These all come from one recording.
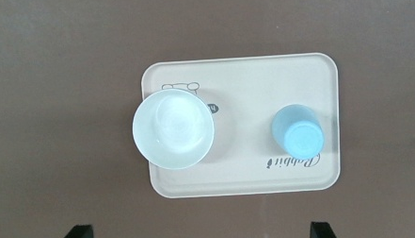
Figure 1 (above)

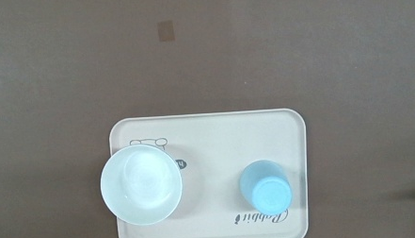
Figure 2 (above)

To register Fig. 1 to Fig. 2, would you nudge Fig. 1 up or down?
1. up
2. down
2

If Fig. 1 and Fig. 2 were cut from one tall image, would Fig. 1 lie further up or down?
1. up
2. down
2

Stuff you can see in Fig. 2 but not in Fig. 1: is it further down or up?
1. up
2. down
1

